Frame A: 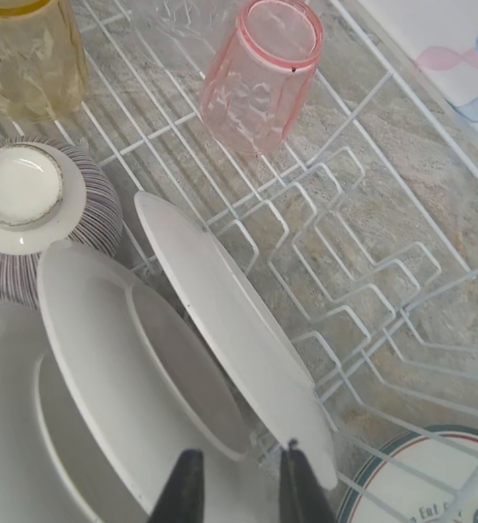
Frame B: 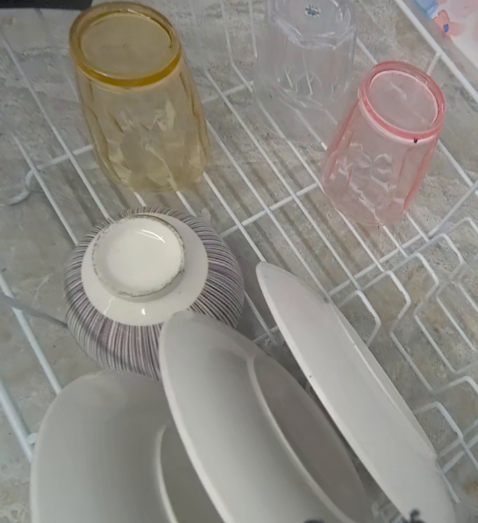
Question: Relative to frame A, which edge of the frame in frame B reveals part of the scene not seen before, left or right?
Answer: left

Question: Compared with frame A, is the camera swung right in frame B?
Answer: no

